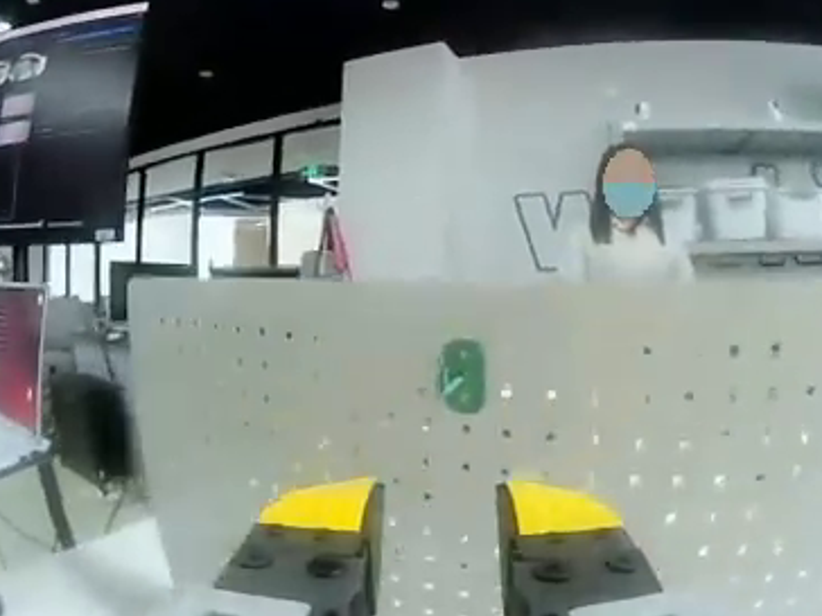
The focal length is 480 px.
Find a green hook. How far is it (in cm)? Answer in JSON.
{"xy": [461, 375], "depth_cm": 27.4}
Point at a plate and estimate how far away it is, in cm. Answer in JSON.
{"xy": [698, 495], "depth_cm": 21.9}
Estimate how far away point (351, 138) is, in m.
2.96
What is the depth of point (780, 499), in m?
0.20
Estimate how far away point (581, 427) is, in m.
0.25
